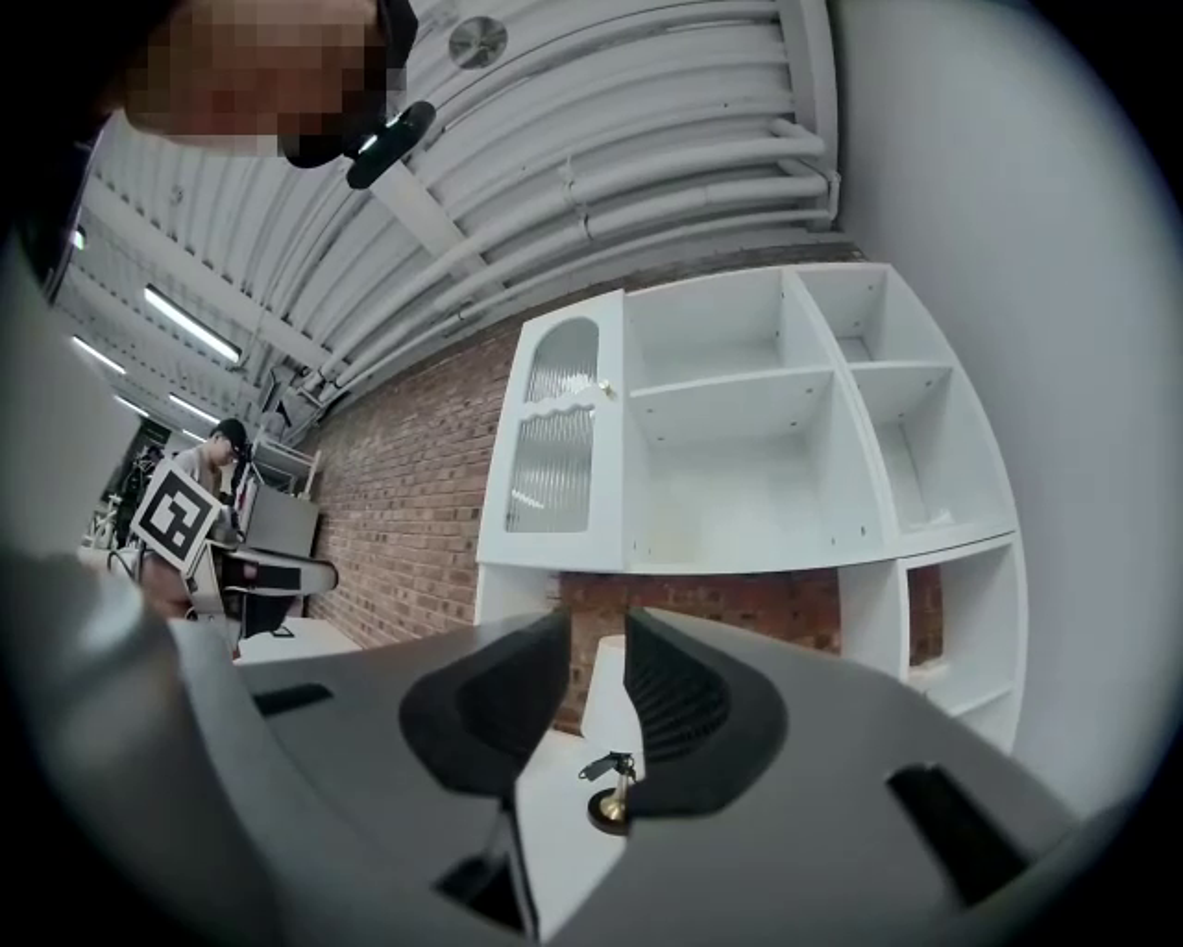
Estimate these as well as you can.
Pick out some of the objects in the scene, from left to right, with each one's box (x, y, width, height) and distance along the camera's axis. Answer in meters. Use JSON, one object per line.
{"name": "white cabinet", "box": [479, 292, 146, 280], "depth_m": 0.511}
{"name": "white table lamp", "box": [580, 634, 63, 200], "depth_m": 0.364}
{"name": "white cabinet", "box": [623, 268, 261, 305], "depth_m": 0.645}

